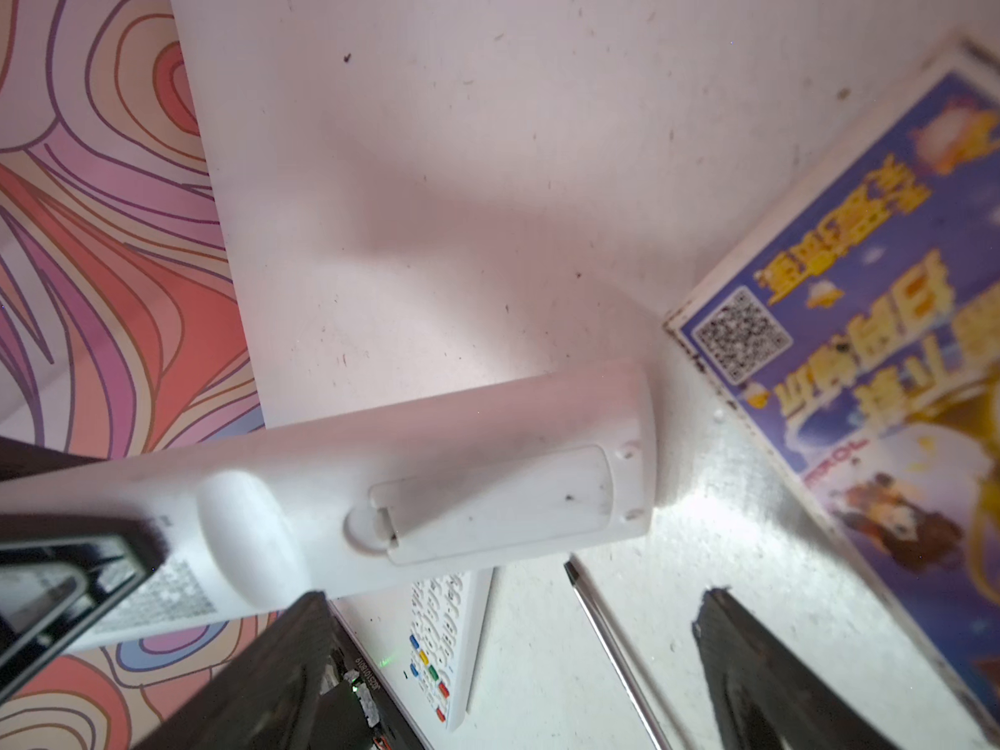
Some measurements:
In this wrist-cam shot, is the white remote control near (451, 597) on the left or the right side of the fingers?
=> Relative to my fingers, the white remote control near (451, 597) is on my left.
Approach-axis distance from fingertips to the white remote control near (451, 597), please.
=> Measured along the approach axis, the fingertips are short of the white remote control near (451, 597) by 71 mm.
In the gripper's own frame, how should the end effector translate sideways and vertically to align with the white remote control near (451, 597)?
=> The alignment correction needed for the white remote control near (451, 597) in the tool frame is 27 mm left and 90 mm down.
